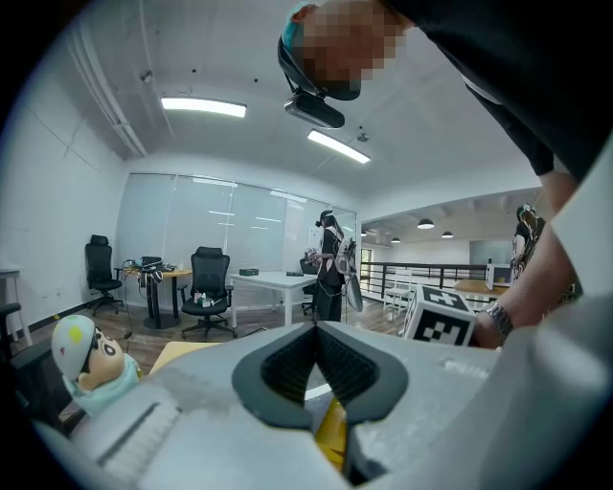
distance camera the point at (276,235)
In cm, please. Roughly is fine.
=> around 260 cm
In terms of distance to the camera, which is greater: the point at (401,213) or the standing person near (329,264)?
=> the point at (401,213)
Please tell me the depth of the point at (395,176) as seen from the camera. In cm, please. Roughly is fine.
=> around 274 cm
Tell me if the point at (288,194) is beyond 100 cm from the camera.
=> yes
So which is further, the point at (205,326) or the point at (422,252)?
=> the point at (422,252)
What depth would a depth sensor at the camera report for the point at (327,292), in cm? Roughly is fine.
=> around 141 cm
